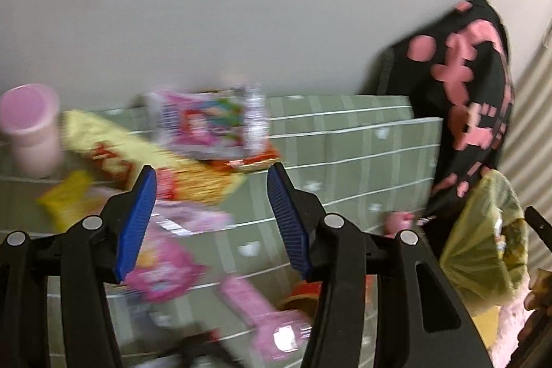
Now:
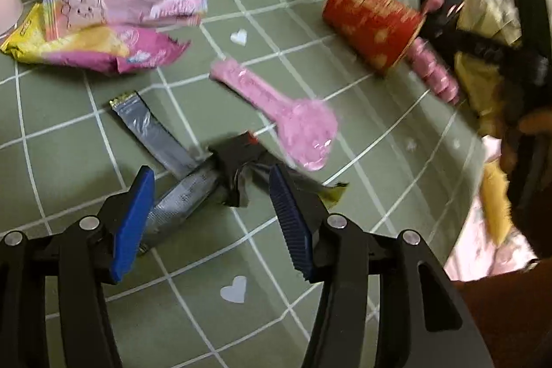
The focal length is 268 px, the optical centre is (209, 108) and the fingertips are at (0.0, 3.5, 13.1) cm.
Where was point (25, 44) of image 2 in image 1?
[61, 211]
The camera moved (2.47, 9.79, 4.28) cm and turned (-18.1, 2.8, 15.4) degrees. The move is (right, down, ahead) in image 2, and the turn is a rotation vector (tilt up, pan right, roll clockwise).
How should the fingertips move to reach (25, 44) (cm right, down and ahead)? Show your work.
Match in image 1: (61, 211)
Lens distortion: too large to triangulate
Estimated depth ≈ 14.9 cm
Right of the camera ≈ -12.8 cm
Down from the camera ≈ -4.5 cm
From the fingertips = (right, down, depth) - fingertips = (-12.8, -4.5, 14.9) - (0.0, 3.5, 13.1) = (-12.8, -8.0, 1.8) cm
Between the fingers? no
